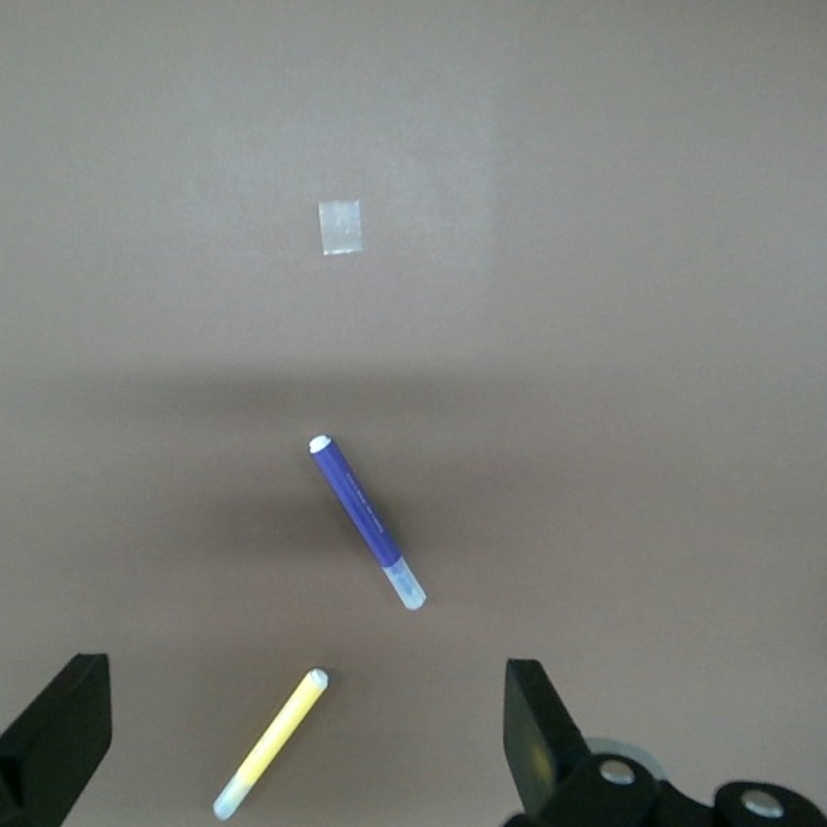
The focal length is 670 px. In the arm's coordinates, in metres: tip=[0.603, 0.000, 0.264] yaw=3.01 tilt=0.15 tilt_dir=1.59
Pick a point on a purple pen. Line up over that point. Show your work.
Purple pen: at (329, 457)
Going straight down, the gripper lands at: (325, 421)
Error right in the image ≈ 0.002 m
Error up in the image ≈ -0.022 m
Image right, in the arm's axes = (cos(yaw), sin(yaw)) = (cos(3.01), sin(3.01)) = (-0.991, 0.131)
Image up, in the arm's axes = (-sin(yaw), cos(yaw)) = (-0.131, -0.991)
Move = error right × image right + error up × image up = 0.002 × (-0.991, 0.131) + (-0.022) × (-0.131, -0.991) = (0.001, 0.022) m
Goal = tip + move = (0.603, 0.000) + (0.001, 0.022) = (0.604, 0.022) m
Length of the move = √(0.001² + 0.022²) = 0.022 m
Lined up to begin with (within 0.02 m)? 0.022 ≥ 0.02, so no
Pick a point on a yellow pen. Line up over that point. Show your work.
Yellow pen: at (302, 698)
Going straight down, the gripper lands at: (325, 421)
Error right in the image ≈ -0.021 m
Error up in the image ≈ -0.191 m
Image right, in the arm's axes = (cos(yaw), sin(yaw)) = (cos(3.01), sin(3.01)) = (-0.991, 0.131)
Image up, in the arm's axes = (-sin(yaw), cos(yaw)) = (-0.131, -0.991)
Move = error right × image right + error up × image up = -0.021 × (-0.991, 0.131) + (-0.191) × (-0.131, -0.991) = (0.046, 0.187) m
Goal = tip + move = (0.603, 0.000) + (0.046, 0.187) = (0.649, 0.187) m
Length of the move = √(0.046² + 0.187²) = 0.193 m
Lined up to begin with (within 0.02 m)? 0.193 ≥ 0.02, so no
